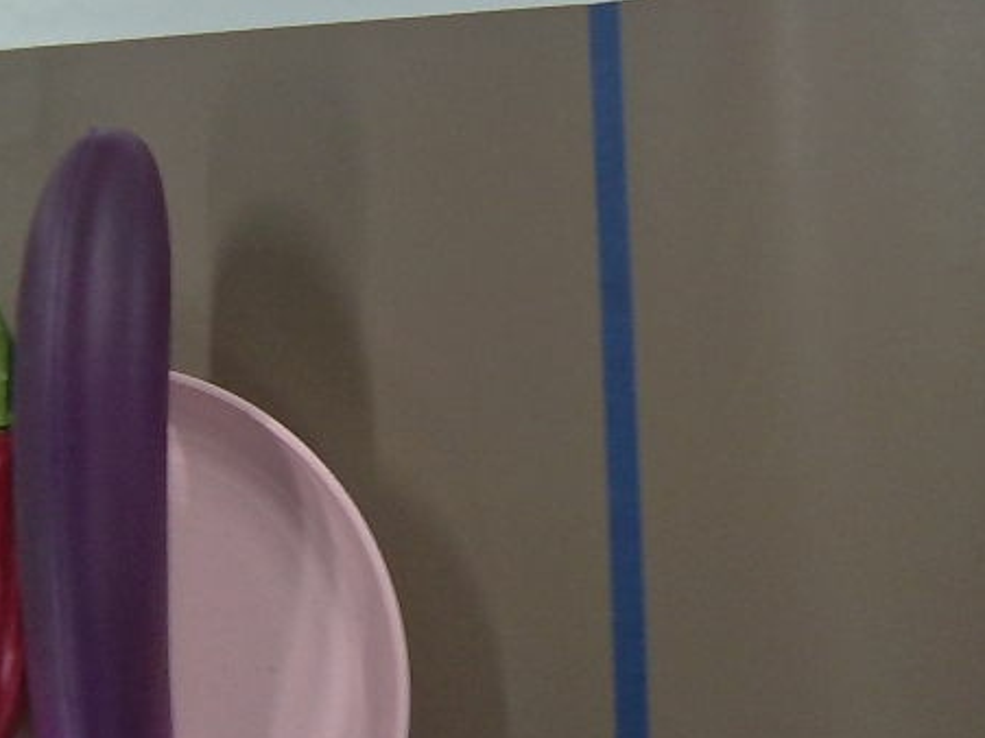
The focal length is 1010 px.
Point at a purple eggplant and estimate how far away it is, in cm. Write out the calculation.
Pixel: (97, 269)
Endpoints: (16, 500), (167, 499)
Span in pixels = √((167 − 16)² + (500 − 499)²) = 151 px
Actual span ≈ 3.8 cm
Distance from the camera = focal length × actual span ÷ span in pixels = 1010 × 3.8 ÷ 151 = 25.4 cm
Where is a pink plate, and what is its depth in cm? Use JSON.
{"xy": [291, 673], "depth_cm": 31.4}
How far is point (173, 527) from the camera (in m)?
0.33
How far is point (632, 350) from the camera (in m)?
0.32
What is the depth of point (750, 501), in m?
0.31
